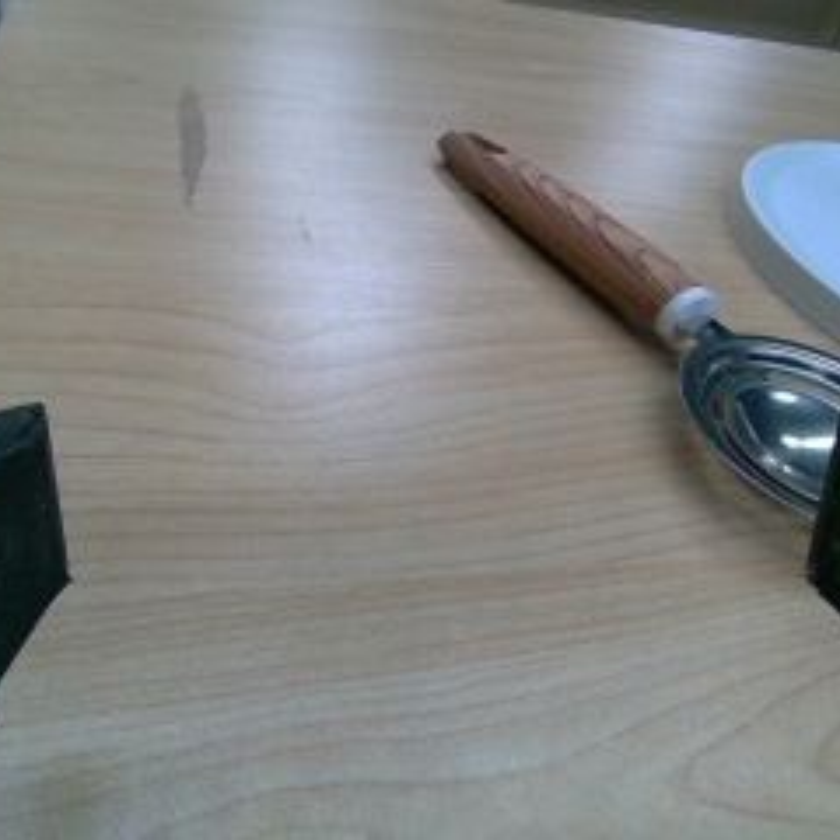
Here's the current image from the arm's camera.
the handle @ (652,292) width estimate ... 19 millimeters
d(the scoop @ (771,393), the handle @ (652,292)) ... 42 millimeters
